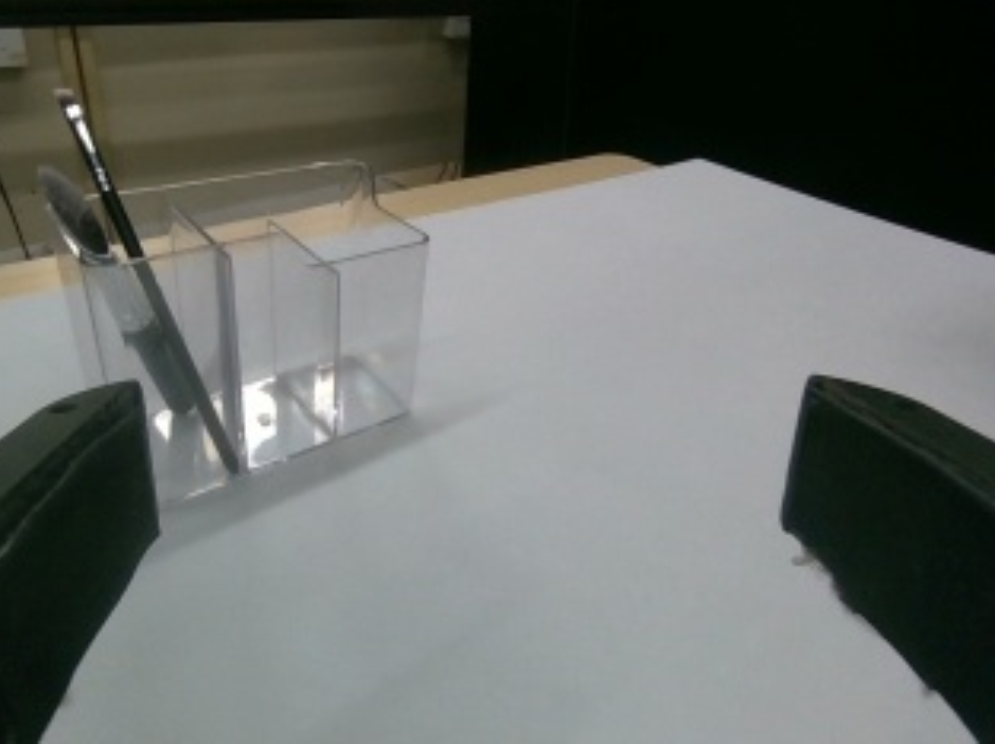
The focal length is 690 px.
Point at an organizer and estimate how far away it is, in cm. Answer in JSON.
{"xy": [284, 262], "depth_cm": 23.2}
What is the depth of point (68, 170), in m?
1.375
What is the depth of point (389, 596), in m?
0.231
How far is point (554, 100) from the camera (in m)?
1.513
